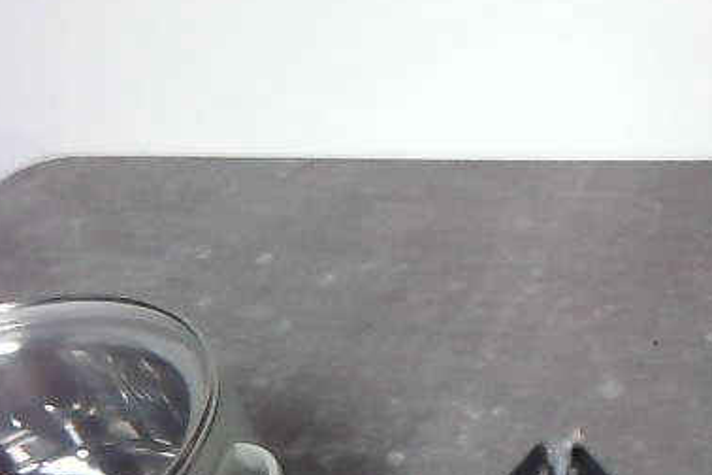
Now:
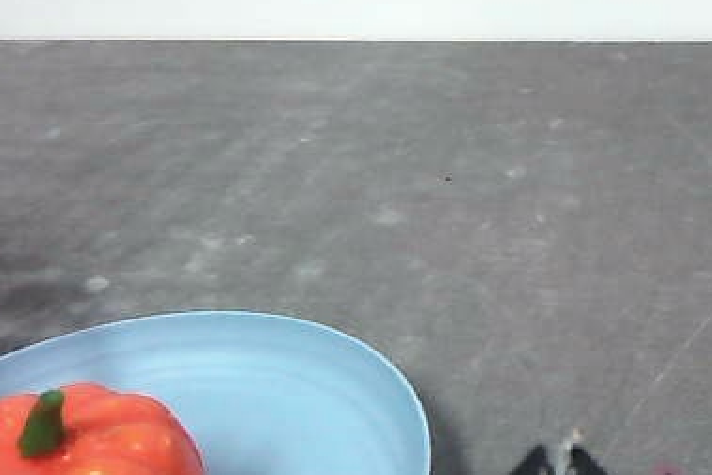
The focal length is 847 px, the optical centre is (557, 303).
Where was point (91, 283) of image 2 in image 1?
[391, 457]
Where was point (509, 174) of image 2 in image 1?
[709, 338]
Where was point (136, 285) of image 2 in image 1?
[425, 460]
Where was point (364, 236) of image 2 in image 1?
[594, 411]
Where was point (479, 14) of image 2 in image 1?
[668, 135]
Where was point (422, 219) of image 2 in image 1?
[640, 392]
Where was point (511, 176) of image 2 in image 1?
[711, 341]
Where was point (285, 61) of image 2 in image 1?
[500, 188]
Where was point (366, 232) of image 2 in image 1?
[595, 406]
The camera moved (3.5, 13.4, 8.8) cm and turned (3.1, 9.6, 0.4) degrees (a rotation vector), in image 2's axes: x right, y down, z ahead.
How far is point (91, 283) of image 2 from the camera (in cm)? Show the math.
Same point in image 1: (391, 457)
Lens distortion: small
Without the rotation = (391, 457) rotated by (-3.1, -9.6, -0.4) degrees = (235, 516)
Disparity in y = 516 - 283 = 233 px
Pixels from centre = 516 - 303 = 213 px
Depth = (focal length · move down - pixels from centre · move ahead) / disparity = (847 · 13.4 - 213 · 8.8) / 233 = (11349.8 - 1874.4) / 233 = 9475.4 / 233 = 40.7 cm
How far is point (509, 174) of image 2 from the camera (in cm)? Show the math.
Same point in image 1: (709, 338)
Lens distortion: small
Without the rotation = (709, 338) rotated by (-3.1, -9.6, -0.4) degrees = (566, 383)
Disparity in y = 383 - 174 = 209 px
Pixels from centre = 383 - 303 = 80 px
Depth = (focal length · move down - pixels from centre · move ahead) / disparity = (847 · 13.4 - 80 · 8.8) / 209 = (11349.8 - 704) / 209 = 10645.8 / 209 = 50.9 cm
